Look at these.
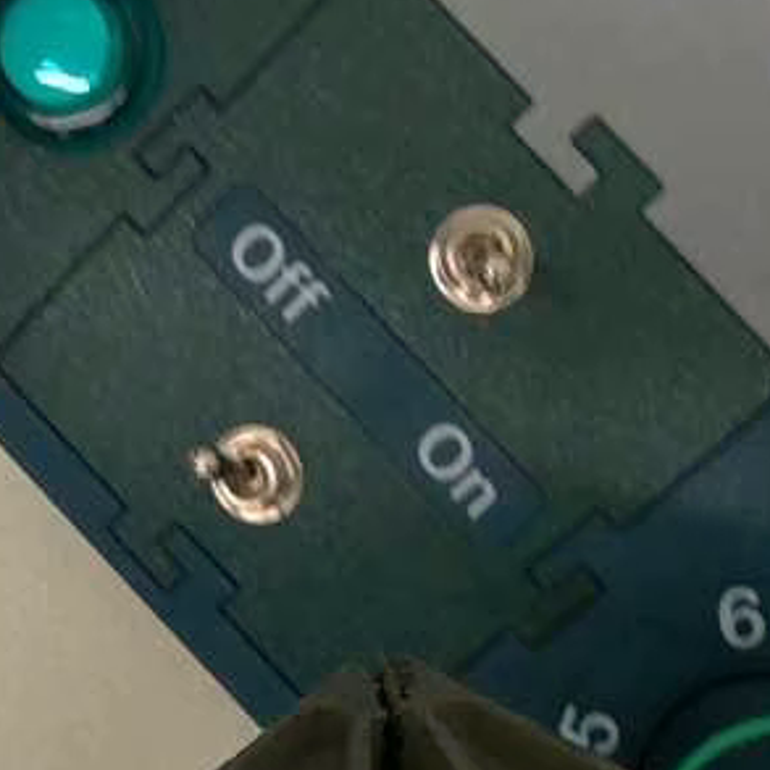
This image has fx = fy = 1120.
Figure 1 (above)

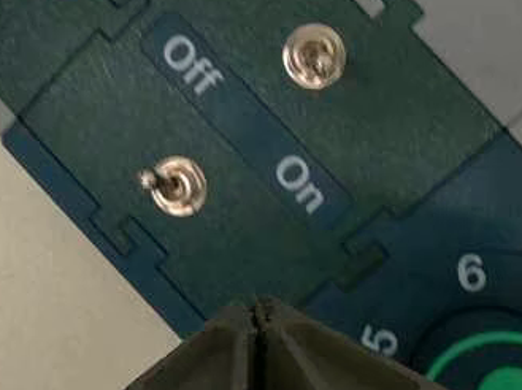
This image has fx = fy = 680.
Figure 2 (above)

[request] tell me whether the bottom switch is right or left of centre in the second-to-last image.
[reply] left
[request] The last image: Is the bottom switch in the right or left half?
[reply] left
